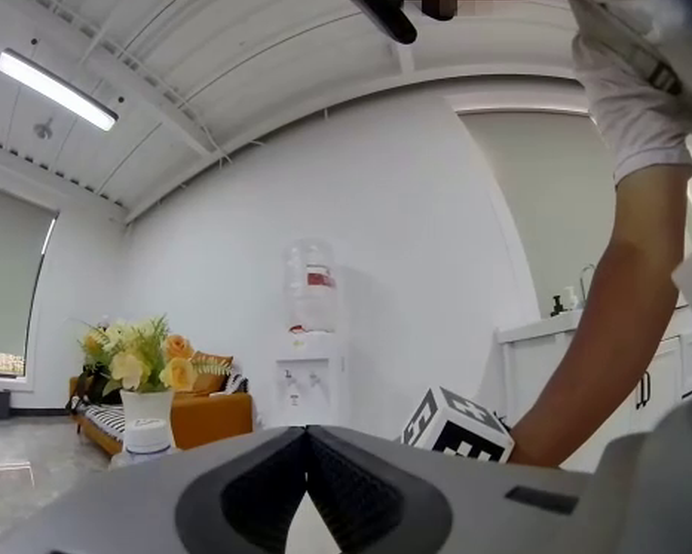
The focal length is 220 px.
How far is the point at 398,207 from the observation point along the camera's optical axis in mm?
1363

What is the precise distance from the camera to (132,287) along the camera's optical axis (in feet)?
6.636

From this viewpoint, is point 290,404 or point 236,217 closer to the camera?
point 290,404

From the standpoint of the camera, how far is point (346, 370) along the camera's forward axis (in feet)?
3.376

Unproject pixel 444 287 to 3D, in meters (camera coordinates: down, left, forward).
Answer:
(0.045, -0.508, 1.139)

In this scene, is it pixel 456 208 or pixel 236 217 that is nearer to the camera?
pixel 456 208

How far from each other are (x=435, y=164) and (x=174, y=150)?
100.93 inches

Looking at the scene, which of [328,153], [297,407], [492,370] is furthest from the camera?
[328,153]

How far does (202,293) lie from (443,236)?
1775 mm

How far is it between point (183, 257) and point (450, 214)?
7.326 feet

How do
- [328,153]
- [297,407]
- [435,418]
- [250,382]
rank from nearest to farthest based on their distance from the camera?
1. [435,418]
2. [297,407]
3. [250,382]
4. [328,153]

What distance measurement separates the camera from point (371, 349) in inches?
44.33

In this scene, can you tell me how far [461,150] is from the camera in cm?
139.1

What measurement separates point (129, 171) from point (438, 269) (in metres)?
3.430

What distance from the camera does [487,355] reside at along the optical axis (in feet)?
3.205

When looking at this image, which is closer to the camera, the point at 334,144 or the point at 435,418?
the point at 435,418

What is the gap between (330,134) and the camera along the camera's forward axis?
1.761m

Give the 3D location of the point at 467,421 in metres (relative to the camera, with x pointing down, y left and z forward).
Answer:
(0.096, -0.089, 0.132)

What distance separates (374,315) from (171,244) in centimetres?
223.9

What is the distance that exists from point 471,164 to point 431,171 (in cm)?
26.9

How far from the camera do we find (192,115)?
164.2 cm

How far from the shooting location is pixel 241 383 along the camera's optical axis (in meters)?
1.201

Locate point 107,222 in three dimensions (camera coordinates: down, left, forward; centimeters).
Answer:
(-96.9, 336.8, 216.3)
